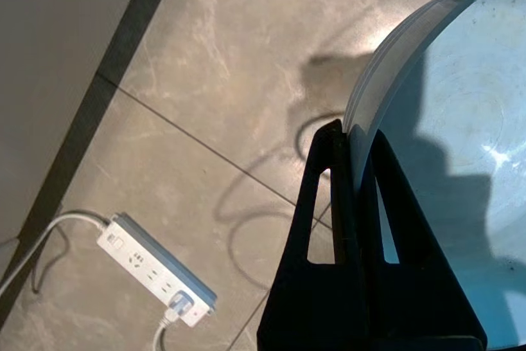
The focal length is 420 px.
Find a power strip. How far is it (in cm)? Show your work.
Pixel: (128, 243)
Edge pixels: (108, 225), (206, 314)
Size in pixels = sqrt((206 - 108)^2 + (314 - 225)^2) = 132 px
Real size: about 22.2 cm
Distance = focal length * real size / size in pixels = 420 * 22.2 / 132 = 70.6 cm
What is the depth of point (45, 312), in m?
0.788
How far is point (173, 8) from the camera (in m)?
0.619
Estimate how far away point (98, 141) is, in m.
0.688
